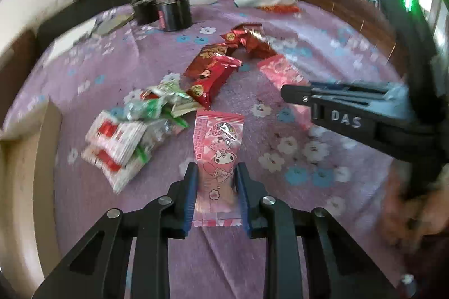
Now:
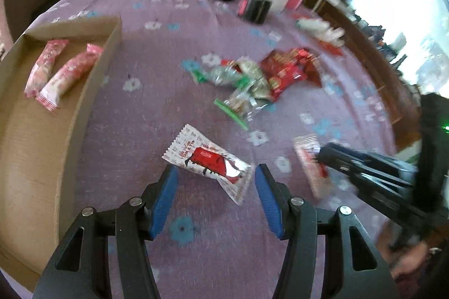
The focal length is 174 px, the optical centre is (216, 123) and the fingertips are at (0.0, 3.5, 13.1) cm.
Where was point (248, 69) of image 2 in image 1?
[160, 90]
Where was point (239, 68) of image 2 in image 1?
[153, 94]
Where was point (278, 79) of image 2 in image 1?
[201, 83]
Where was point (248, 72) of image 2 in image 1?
[162, 93]
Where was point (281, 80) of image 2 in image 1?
[205, 82]
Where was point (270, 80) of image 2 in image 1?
[192, 88]
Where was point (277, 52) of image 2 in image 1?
[204, 50]
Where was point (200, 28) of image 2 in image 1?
[122, 67]
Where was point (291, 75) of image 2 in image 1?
[221, 69]
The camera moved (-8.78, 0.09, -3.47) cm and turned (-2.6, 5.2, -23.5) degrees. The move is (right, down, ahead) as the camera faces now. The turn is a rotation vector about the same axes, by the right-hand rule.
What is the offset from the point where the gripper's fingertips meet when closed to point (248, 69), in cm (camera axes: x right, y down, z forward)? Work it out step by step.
Same point in image 1: (160, 90)
Lens distortion: small
With the camera's turn undone = (160, 90) rotated by (2.6, -5.2, 23.5) degrees = (162, 57)
Shift in x = 162 - 248 = -86 px
Pixels from centre = 162 - 216 = -54 px
Depth = (focal length * move right - pixels from centre * move ahead) / shift = (174 * (-8.78) - (-54) * (-3.47)) / (-86) = (-1527.72 - 187.38) / (-86) = -1715.1 / (-86) = 19.9 cm
Right of the camera ≈ 3.9 cm
Down from the camera ≈ -6.5 cm
Offset = (right, down, depth) - fingertips = (3.9, -6.5, 19.9) - (0.0, 3.5, 13.1) = (3.9, -10.0, 6.8) cm
Would the fingertips close on that exact spot? no
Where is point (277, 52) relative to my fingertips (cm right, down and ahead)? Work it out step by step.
Same point in image 1: (204, 50)
Lens distortion: too large to triangulate
Depth by eye ≈ 24.4 cm
Right of the camera ≈ 9.6 cm
Down from the camera ≈ -11.0 cm
Offset = (right, down, depth) - fingertips = (9.6, -11.0, 24.4) - (0.0, 3.5, 13.1) = (9.6, -14.5, 11.3) cm
Would the fingertips close on that exact spot? no
